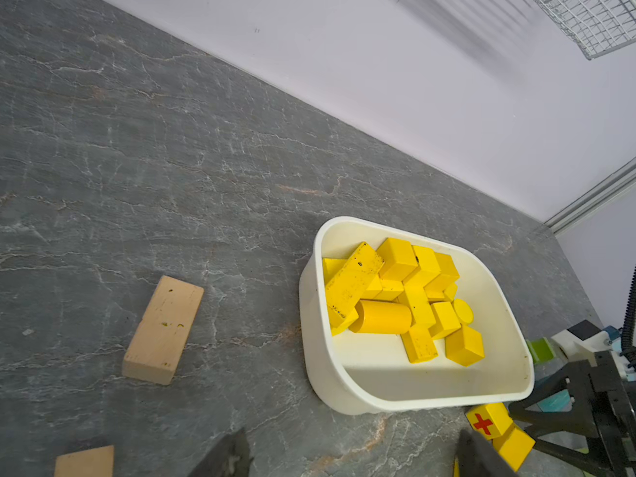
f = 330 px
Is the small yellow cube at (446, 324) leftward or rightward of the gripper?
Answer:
right
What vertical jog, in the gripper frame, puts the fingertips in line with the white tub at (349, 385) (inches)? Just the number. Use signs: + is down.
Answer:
3.0
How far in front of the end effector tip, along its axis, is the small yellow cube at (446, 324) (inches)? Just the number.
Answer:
9.1
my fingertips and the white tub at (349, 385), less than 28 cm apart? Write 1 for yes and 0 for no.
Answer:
1
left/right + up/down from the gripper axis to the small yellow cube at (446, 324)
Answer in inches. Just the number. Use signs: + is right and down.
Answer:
(4.3, 5.0)
